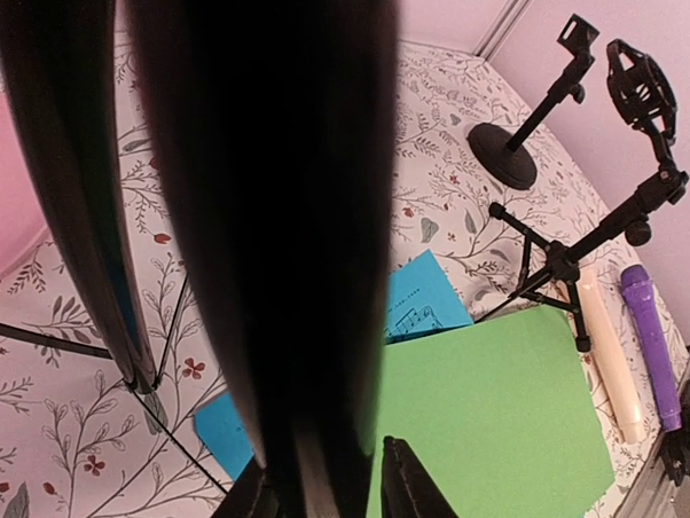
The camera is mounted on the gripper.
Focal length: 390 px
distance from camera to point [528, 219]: 0.444 metres
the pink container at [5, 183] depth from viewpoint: 0.216 metres
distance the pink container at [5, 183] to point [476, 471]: 0.420 metres
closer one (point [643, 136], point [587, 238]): Point [587, 238]
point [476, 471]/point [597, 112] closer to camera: Point [476, 471]
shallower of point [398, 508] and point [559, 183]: Point [398, 508]
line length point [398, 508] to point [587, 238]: 0.289 metres
